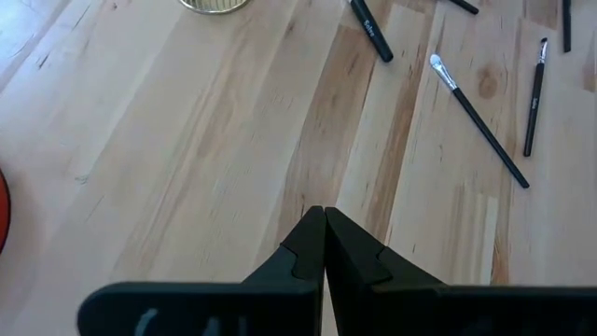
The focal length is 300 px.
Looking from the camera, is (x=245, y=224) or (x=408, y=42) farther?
(x=408, y=42)

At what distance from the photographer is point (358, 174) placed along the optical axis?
0.242 metres

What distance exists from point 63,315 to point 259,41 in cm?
24.8

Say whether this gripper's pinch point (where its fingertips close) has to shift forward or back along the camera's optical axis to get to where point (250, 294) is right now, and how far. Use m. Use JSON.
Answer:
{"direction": "back", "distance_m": 0.075}

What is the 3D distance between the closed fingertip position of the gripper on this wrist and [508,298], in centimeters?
7.6

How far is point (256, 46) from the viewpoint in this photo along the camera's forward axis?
26.5 cm

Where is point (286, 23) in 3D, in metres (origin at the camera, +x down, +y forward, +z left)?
(-0.135, 0.276, 0.013)

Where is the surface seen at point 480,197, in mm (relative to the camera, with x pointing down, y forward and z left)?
(22, 250, -150)

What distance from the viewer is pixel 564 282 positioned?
23.7 cm

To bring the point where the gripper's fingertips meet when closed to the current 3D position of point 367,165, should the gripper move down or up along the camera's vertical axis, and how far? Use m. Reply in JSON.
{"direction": "up", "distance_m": 0.023}

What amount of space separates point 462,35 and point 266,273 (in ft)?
1.087

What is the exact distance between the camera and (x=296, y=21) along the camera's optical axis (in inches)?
10.94

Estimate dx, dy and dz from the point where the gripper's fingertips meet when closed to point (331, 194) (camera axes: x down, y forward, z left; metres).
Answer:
(-0.001, 0.125, -0.014)

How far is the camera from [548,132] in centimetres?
27.8

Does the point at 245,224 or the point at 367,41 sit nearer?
the point at 245,224

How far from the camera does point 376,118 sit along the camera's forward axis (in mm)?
259

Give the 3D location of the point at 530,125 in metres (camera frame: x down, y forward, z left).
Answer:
(-0.041, 0.275, -0.211)

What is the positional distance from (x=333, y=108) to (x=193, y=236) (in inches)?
5.90

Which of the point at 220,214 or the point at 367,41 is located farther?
the point at 367,41

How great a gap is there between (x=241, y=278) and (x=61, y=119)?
0.180m

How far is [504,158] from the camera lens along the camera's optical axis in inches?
10.27

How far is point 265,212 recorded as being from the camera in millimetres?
224

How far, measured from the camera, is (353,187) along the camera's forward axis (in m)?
0.238

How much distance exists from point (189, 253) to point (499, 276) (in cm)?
23.3

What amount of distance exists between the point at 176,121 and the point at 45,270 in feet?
0.430
